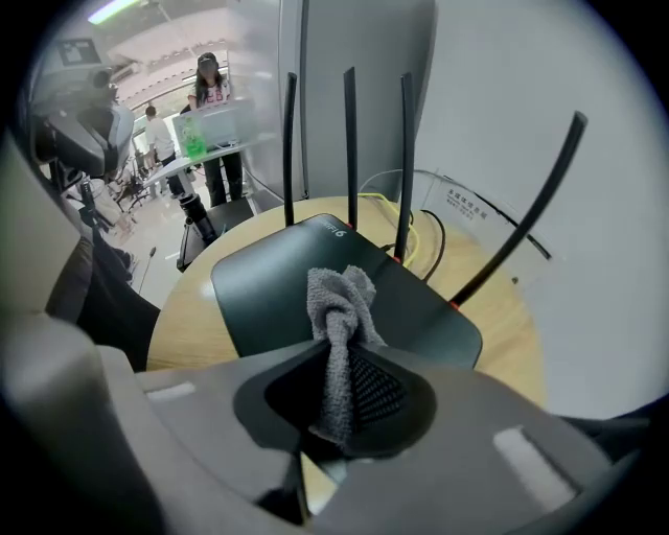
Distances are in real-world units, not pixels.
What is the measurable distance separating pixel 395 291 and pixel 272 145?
1.321ft

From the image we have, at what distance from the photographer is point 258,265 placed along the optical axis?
0.155 m

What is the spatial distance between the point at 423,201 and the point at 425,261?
0.243 m

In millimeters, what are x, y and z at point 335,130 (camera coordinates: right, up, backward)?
(-3, 325, -312)

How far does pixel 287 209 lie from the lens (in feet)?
0.645

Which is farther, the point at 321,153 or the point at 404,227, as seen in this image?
the point at 321,153

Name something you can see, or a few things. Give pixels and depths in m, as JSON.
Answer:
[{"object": "cloth", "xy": [337, 300], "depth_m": 0.113}, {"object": "router", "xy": [269, 287], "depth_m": 0.139}]

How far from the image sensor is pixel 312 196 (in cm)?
41.7

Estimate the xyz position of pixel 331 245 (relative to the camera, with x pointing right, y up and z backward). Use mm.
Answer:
(-5, 22, -178)

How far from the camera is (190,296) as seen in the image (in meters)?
0.170

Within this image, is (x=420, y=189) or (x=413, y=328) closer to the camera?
(x=413, y=328)

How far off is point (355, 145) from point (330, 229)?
10.3 cm

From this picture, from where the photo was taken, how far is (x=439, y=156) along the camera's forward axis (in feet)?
0.953

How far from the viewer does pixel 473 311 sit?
17.5 centimetres

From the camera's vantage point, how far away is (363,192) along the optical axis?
54.3 cm

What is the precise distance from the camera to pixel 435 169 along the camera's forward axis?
1.032ft

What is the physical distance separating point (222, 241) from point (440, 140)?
1.665 ft
